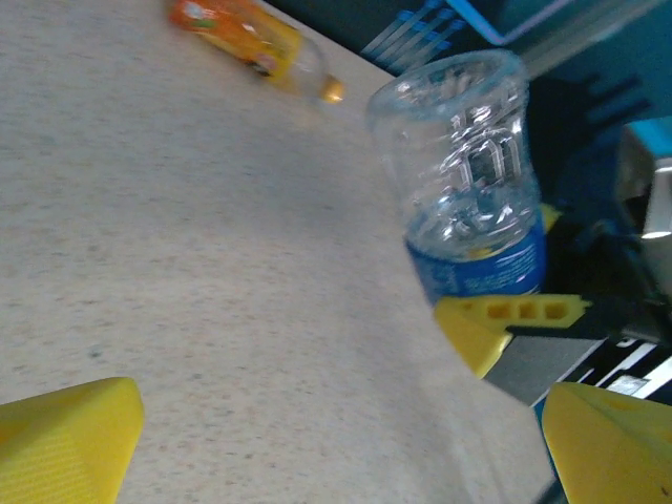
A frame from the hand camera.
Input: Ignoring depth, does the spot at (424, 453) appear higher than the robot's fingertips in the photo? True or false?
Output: false
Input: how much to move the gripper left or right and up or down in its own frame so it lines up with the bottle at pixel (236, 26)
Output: 4.1 inches to the left; 3.5 inches up
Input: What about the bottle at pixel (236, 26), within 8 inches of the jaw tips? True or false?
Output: false
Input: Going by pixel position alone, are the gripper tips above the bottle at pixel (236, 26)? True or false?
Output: false
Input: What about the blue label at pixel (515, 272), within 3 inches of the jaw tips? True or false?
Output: false
